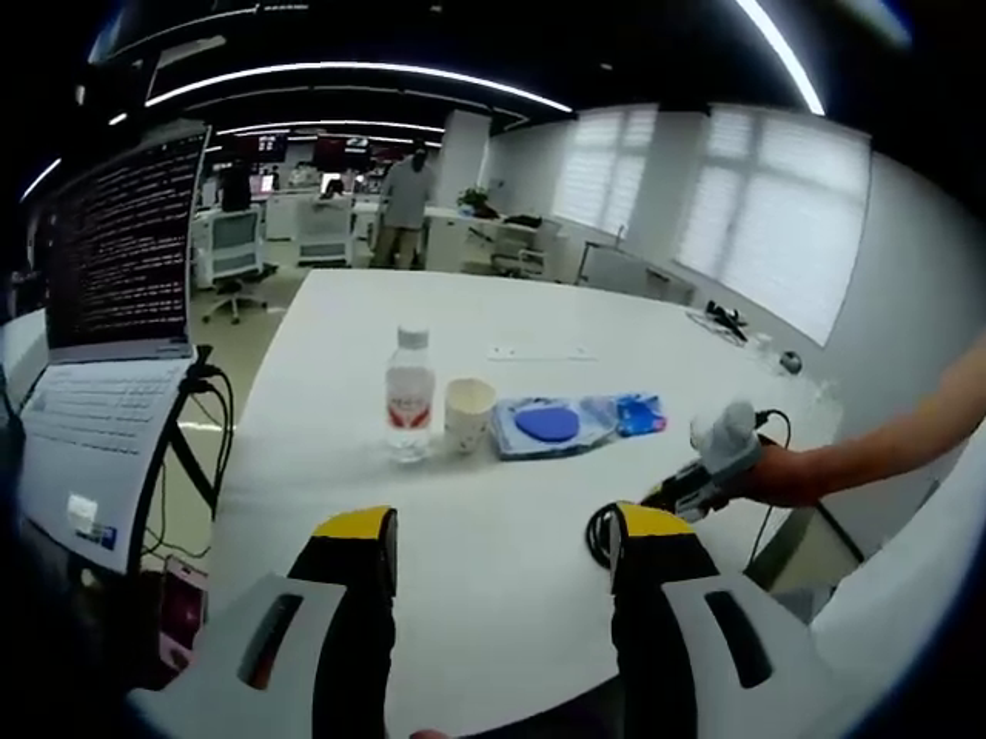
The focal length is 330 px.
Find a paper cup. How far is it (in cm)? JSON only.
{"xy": [470, 399], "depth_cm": 41.1}
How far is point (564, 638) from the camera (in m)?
0.235
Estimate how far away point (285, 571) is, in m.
0.225
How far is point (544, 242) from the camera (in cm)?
329.3
